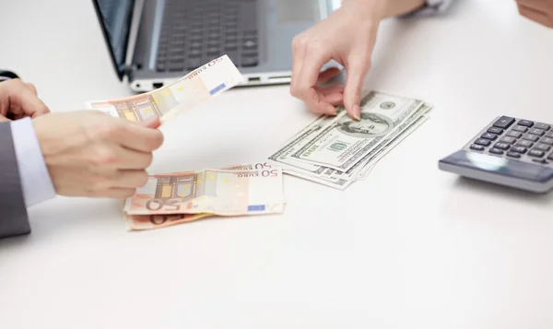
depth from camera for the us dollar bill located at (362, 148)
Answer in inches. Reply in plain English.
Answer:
Measured from the camera, the us dollar bill located at (362, 148) is 35.7 inches away.
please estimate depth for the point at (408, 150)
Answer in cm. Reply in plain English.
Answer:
From the viewpoint of this photo, the point at (408, 150) is 89.9 centimetres away.
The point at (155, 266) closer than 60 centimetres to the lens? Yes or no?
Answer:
no
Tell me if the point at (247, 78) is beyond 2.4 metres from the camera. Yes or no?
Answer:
no
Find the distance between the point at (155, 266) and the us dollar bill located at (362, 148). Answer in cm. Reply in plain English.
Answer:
Taking depth into account, the point at (155, 266) and the us dollar bill located at (362, 148) are 22.7 centimetres apart.
